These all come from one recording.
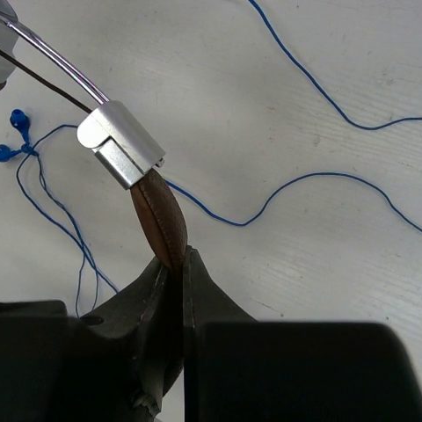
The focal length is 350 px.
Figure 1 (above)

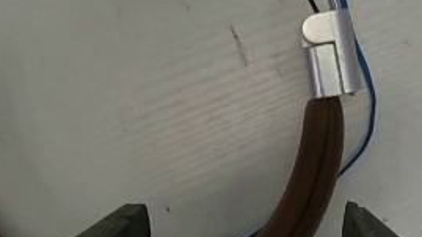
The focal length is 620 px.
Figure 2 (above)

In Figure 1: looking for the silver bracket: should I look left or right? left
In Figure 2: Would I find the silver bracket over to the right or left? right
